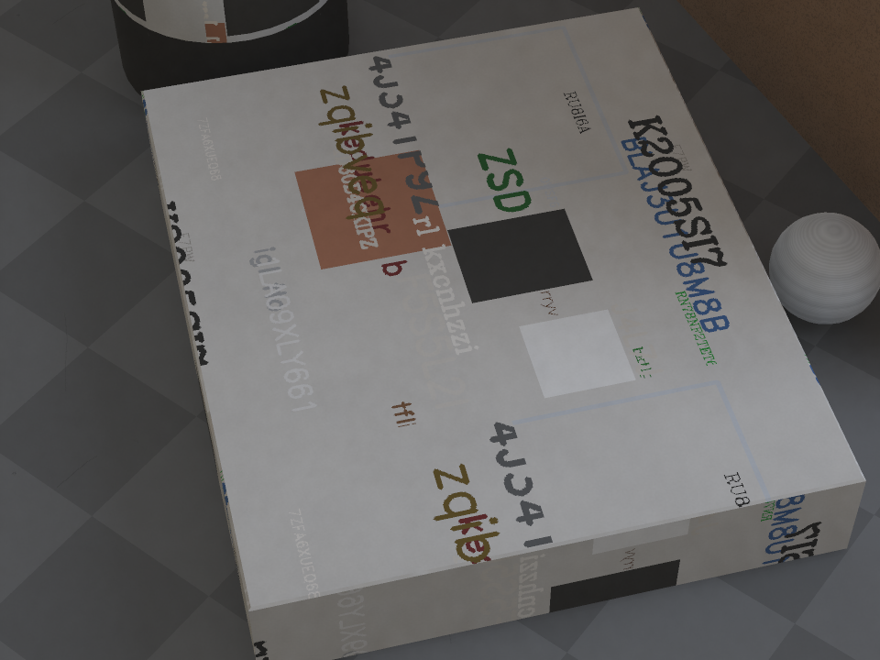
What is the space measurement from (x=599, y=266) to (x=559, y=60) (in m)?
0.098

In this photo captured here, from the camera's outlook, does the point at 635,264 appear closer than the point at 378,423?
No

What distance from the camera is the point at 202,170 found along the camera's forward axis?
628mm

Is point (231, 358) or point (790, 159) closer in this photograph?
point (231, 358)

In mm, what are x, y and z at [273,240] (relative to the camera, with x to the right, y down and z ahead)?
(-54, -29, 607)

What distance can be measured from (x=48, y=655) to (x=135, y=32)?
0.787 ft

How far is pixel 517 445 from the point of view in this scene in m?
0.553

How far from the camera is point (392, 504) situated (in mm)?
540

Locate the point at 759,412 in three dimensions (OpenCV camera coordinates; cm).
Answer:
(9.6, 2.5, 56.0)

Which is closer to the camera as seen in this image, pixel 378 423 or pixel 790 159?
pixel 378 423

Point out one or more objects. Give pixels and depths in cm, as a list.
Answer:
- ball [825, 268]: 60.4 cm

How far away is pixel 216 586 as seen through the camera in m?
0.566

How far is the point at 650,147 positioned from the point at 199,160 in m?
0.152

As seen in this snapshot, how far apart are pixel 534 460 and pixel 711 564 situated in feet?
0.206

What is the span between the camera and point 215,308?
1.930 ft

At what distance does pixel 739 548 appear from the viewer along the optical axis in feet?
1.825

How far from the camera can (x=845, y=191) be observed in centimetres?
67.1

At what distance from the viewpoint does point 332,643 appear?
21.32 inches
